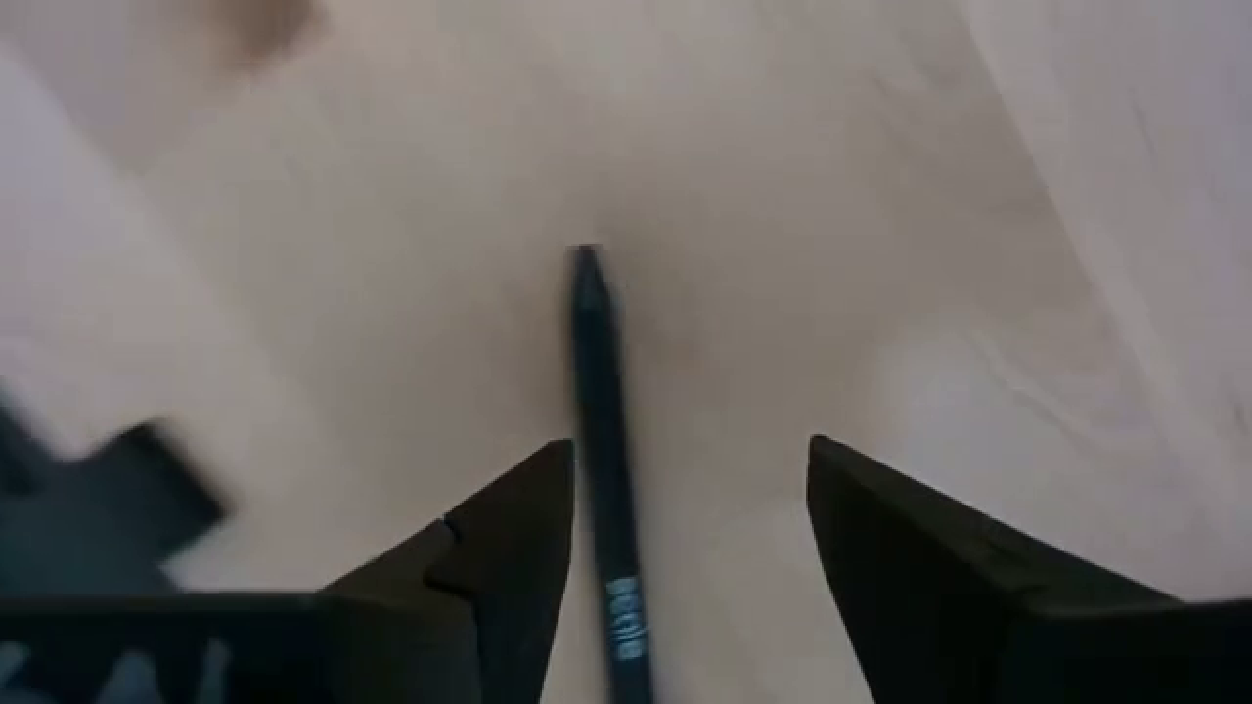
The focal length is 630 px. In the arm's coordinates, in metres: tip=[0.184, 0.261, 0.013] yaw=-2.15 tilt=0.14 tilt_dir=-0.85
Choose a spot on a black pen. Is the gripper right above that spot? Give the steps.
Black pen: pixel (593, 319)
Going straight down, the gripper lands at: (677, 424)
Error right in the image ≈ -0.016 m
Error up in the image ≈ 0.022 m
Image right, in the arm's axes = (cos(yaw), sin(yaw)) = (cos(-2.15), sin(-2.15)) = (-0.547, -0.837)
Image up, in the arm's axes = (-sin(yaw), cos(yaw)) = (0.837, -0.547)
Move = error right × image right + error up × image up = -0.016 × (-0.547, -0.837) + 0.022 × (0.837, -0.547) = (0.027, 0.001) m
Target = tip + move = (0.184, 0.261) + (0.027, 0.001) = (0.211, 0.262) m
Length of the move = √(0.027² + 0.001²) = 0.027 m
Lined up (within 0.02 m)? 0.027 ≥ 0.02, so no
